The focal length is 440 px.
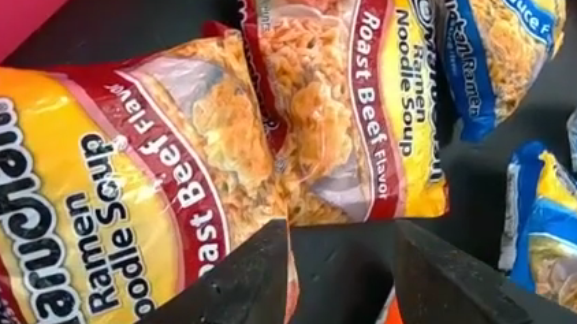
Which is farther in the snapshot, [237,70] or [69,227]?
[237,70]

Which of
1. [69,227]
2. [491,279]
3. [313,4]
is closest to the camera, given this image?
[491,279]

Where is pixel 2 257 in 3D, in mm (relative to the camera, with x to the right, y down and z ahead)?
(-85, 29, 133)

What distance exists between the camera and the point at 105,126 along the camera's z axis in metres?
0.137

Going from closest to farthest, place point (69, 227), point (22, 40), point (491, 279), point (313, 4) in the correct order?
point (491, 279) → point (69, 227) → point (22, 40) → point (313, 4)

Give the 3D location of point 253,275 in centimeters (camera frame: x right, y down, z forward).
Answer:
(-0.6, 1.9, 7.5)

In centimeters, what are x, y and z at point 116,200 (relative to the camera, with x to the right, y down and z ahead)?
(-5.2, 1.2, 13.7)

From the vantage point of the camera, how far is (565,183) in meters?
0.250

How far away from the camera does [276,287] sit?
3.28 inches

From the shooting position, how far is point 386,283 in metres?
0.233

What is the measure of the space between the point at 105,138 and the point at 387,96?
119 mm

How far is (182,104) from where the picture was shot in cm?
15.2

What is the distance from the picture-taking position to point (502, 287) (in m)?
0.070

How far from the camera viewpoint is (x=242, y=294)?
0.068 metres

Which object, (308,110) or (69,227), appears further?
(308,110)

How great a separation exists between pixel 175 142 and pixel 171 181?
1.3 cm

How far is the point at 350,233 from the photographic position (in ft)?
0.750

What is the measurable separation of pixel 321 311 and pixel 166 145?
11.8 cm

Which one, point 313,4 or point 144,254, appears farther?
point 313,4

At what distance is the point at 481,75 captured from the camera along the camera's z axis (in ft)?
0.782

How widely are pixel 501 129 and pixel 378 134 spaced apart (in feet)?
0.449

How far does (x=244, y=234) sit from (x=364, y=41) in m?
0.100

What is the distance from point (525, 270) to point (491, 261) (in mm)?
34
